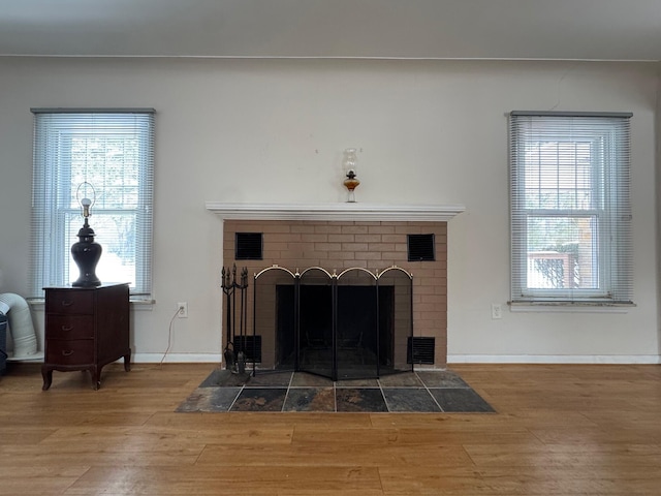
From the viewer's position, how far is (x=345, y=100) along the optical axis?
279 centimetres

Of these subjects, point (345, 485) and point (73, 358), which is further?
point (73, 358)

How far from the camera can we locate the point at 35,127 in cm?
272

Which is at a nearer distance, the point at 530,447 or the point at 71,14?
the point at 530,447

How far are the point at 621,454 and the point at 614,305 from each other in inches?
62.9

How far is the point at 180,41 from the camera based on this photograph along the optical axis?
235 centimetres

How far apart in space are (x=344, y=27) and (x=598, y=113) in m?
2.16

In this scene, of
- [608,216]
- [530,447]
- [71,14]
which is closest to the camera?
[530,447]

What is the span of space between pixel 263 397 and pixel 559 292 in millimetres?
2394

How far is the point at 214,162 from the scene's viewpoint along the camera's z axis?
2773 mm

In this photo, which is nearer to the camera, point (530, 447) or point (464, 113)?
point (530, 447)

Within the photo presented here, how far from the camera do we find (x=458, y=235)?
2785 millimetres

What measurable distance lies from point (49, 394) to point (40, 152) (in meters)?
1.84

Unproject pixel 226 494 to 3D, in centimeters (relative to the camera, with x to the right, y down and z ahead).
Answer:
(-37, 88, 124)

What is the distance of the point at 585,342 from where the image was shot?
275 centimetres

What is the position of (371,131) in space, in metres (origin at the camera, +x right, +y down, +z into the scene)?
(0.33, -0.94, 2.79)

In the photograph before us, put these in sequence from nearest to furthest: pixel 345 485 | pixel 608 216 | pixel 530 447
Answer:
pixel 345 485 < pixel 530 447 < pixel 608 216

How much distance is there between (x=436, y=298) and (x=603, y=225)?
150cm

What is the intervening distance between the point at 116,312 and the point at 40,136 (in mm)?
1576

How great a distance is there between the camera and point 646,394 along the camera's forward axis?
2.15 metres

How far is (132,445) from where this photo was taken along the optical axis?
5.10 feet

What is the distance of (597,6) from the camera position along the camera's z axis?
6.64 ft

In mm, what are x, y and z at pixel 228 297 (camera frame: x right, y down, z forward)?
(-736, 355, 2496)
